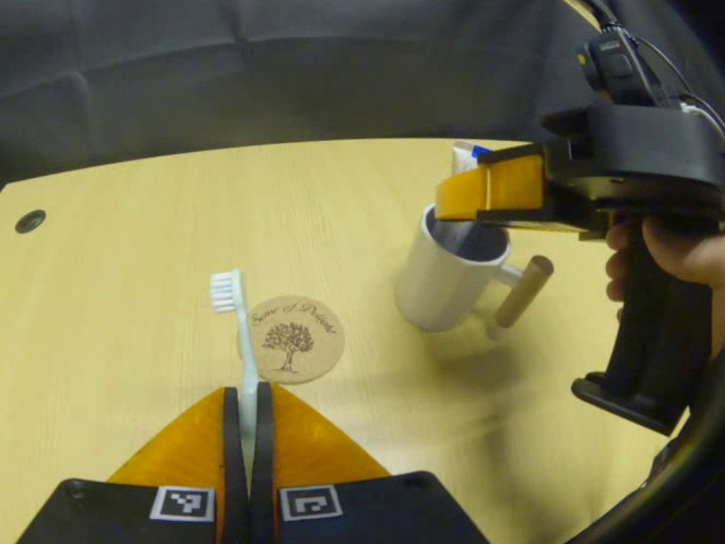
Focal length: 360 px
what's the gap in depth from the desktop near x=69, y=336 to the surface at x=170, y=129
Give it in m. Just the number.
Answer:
0.216
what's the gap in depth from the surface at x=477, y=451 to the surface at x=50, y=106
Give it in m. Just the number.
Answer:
0.076
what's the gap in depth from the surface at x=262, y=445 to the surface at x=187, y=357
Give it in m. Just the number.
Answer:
0.185
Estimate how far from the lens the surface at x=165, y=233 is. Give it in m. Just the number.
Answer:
0.367
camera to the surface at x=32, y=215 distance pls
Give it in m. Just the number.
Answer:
0.354
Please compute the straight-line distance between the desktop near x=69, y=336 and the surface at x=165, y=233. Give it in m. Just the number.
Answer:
0.185
